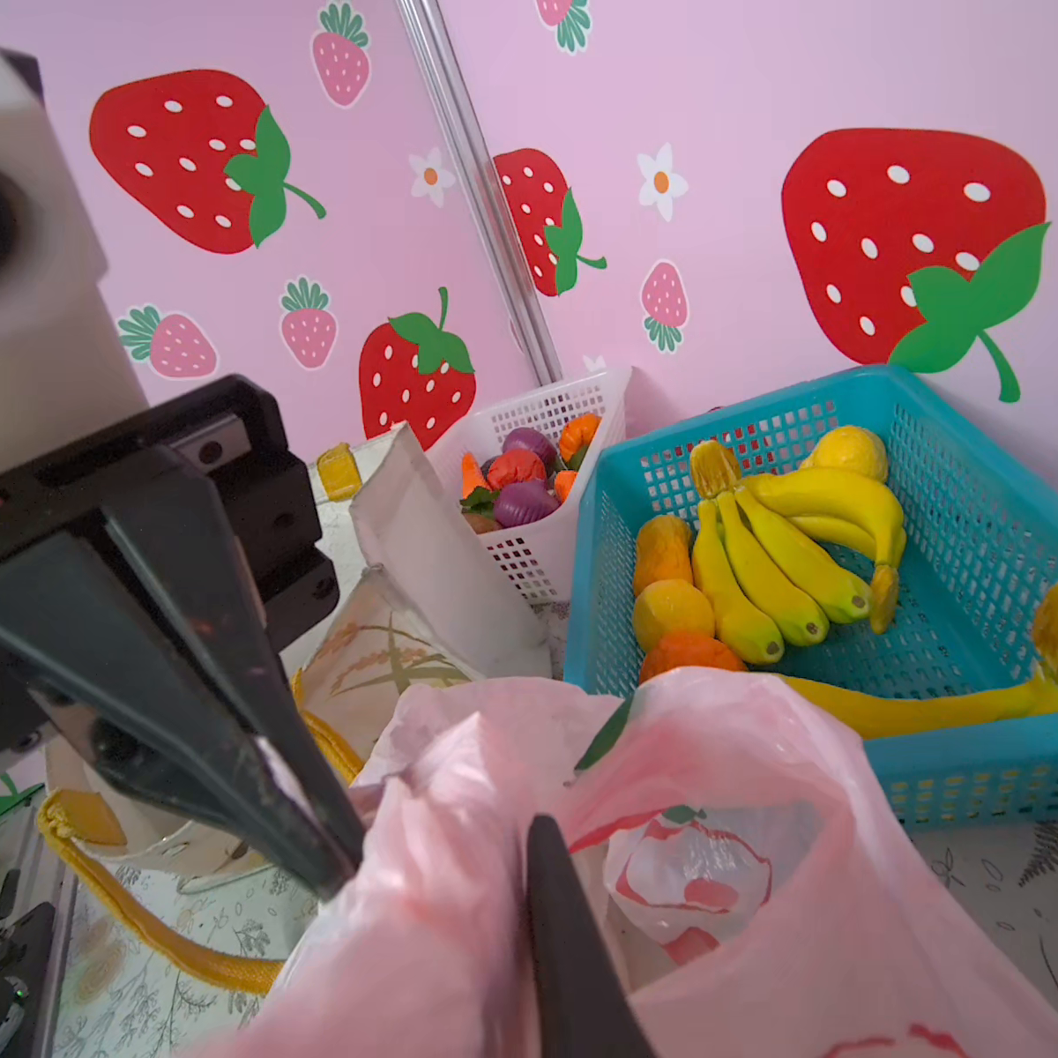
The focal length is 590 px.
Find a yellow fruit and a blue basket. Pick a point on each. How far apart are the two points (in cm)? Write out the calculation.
Yellow fruit: pixel (673, 607), depth ≈ 40.9 cm
Blue basket: pixel (996, 534), depth ≈ 33.9 cm
Offset across the image ≈ 17.3 cm
Depth offset = 40.9 - 33.9 = 7.0 cm
Total distance = √(offset across the image² + depth offset²) = √(17.3² + 7.0²) = 18.7 cm
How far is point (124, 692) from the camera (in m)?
0.099
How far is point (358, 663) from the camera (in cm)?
32.5
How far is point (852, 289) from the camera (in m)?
0.473
